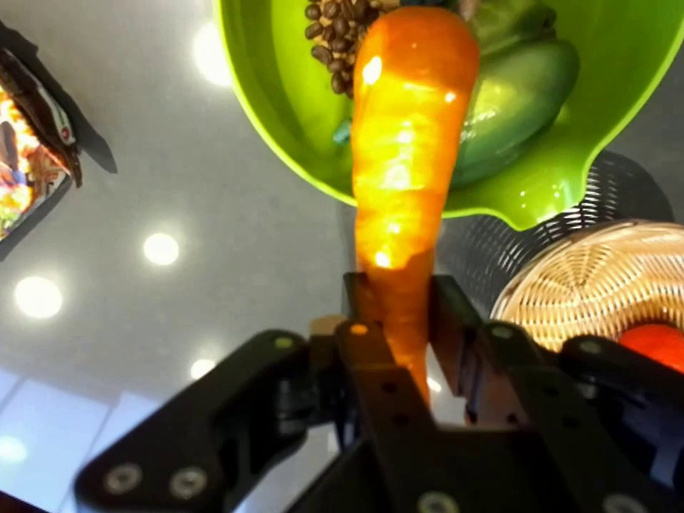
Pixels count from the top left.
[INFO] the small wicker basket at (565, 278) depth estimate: 36.4 cm.
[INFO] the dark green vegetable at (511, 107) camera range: 21.9 cm.
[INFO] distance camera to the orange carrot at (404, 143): 15.0 cm.
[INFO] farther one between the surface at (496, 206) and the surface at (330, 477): The surface at (496, 206).
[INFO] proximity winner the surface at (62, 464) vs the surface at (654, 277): The surface at (654, 277).
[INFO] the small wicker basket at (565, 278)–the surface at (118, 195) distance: 30.8 cm.
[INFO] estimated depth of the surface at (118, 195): 34.5 cm.
